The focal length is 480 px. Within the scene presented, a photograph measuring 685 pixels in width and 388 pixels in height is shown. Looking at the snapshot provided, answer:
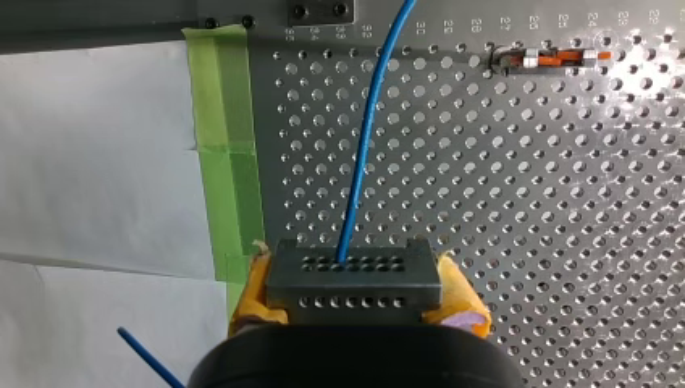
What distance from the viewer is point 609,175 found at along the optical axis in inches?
14.59

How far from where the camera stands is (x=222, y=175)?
1.361ft

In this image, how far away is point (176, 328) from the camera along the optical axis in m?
0.47

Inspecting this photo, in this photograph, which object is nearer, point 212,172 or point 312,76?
point 312,76

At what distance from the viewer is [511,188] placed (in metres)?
0.38

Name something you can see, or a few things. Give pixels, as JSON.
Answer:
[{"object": "connector", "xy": [353, 267]}]

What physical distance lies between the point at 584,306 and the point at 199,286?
0.34 meters

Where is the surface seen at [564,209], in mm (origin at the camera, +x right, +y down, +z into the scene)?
(172, 1, 383)

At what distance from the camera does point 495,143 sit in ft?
1.24

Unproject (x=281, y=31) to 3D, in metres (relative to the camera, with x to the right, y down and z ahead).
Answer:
(-0.048, -0.136, 0.375)

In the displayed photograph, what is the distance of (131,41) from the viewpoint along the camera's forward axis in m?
0.40

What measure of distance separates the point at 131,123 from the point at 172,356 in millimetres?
228

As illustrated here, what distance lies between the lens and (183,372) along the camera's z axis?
19.05 inches

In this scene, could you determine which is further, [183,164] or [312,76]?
[183,164]

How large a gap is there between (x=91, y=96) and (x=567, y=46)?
381 millimetres

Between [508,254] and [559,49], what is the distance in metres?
0.16

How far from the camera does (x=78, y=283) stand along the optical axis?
472 millimetres
